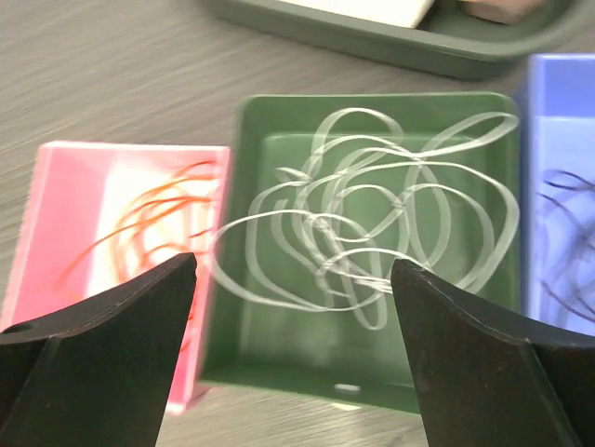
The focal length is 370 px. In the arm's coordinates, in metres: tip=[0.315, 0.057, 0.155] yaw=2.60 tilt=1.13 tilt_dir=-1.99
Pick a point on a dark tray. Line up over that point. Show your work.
Dark tray: at (453, 44)
Spot straight below the gripper: (338, 287)
Error right in the image ≈ 0.087 m
Error up in the image ≈ 0.153 m
Image right, in the arm's axes = (cos(yaw), sin(yaw)) = (cos(2.60), sin(2.60)) = (-0.857, 0.516)
Image up, in the arm's axes = (-sin(yaw), cos(yaw)) = (-0.516, -0.857)
Move = error right * image right + error up * image up = 0.087 * (-0.857, 0.516) + 0.153 * (-0.516, -0.857) = (-0.154, -0.086) m
Goal = tip + move = (0.315, 0.057) + (-0.154, -0.086) = (0.161, -0.029) m
Distance to move = sqrt((-0.154)^2 + (-0.086)^2) = 0.176 m
Lined up to begin with (within 0.02 m)? 0.176 >= 0.02, so no
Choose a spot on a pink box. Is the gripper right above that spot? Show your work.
Pink box: at (85, 182)
Spot straight below the gripper: (338, 287)
Error right in the image ≈ -0.210 m
Error up in the image ≈ 0.089 m
Image right, in the arm's axes = (cos(yaw), sin(yaw)) = (cos(2.60), sin(2.60)) = (-0.857, 0.516)
Image up, in the arm's axes = (-sin(yaw), cos(yaw)) = (-0.516, -0.857)
Move = error right * image right + error up * image up = -0.210 * (-0.857, 0.516) + 0.089 * (-0.516, -0.857) = (0.134, -0.185) m
Goal = tip + move = (0.315, 0.057) + (0.134, -0.185) = (0.449, -0.128) m
Distance to move = sqrt(0.134^2 + (-0.185)^2) = 0.228 m
Lined up (within 0.02 m)? 0.228 >= 0.02, so no
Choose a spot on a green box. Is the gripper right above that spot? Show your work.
Green box: at (261, 346)
Spot straight below the gripper: (338, 287)
Error right in the image ≈ -0.060 m
Error up in the image ≈ -0.044 m
Image right, in the arm's axes = (cos(yaw), sin(yaw)) = (cos(2.60), sin(2.60)) = (-0.857, 0.516)
Image up, in the arm's axes = (-sin(yaw), cos(yaw)) = (-0.516, -0.857)
Move = error right * image right + error up * image up = -0.060 * (-0.857, 0.516) + (-0.044) * (-0.516, -0.857) = (0.074, 0.007) m
Goal = tip + move = (0.315, 0.057) + (0.074, 0.007) = (0.389, 0.064) m
Distance to move = sqrt(0.074^2 + 0.007^2) = 0.074 m
Lined up (within 0.02 m)? 0.074 >= 0.02, so no
